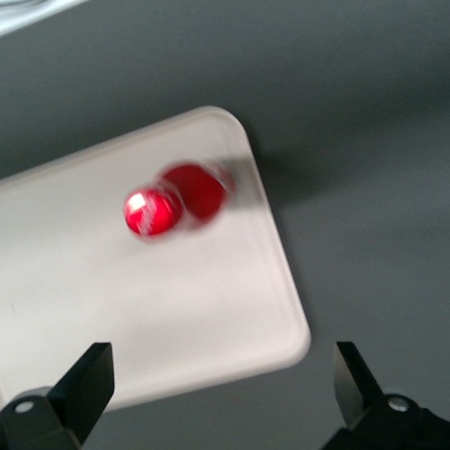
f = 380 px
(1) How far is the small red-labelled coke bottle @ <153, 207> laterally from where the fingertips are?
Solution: left 34 mm
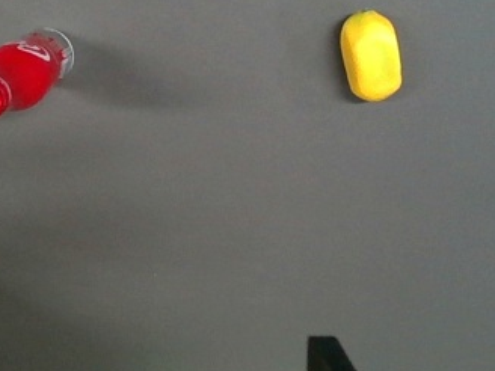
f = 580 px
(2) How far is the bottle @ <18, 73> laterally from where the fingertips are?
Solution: left 97 mm
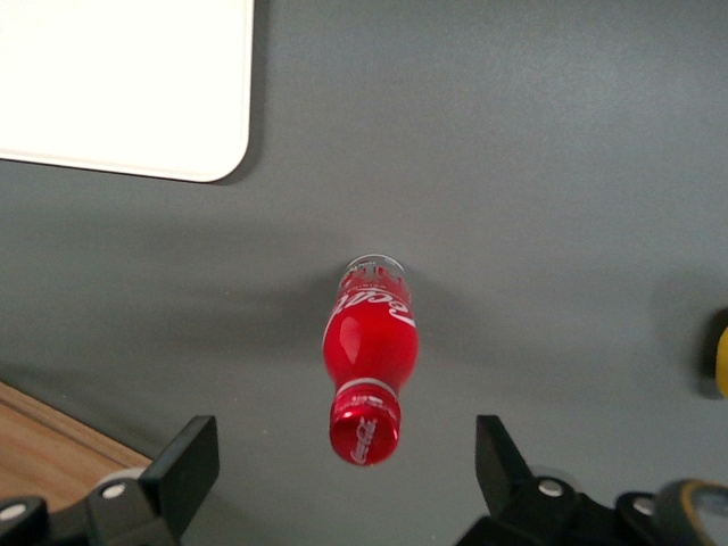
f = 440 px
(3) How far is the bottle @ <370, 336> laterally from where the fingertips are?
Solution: right 10 mm
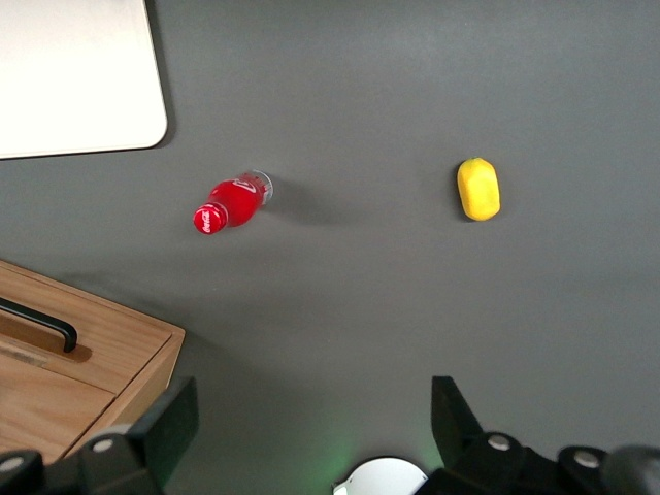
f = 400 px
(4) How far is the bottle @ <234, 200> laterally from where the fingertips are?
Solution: left 95 mm
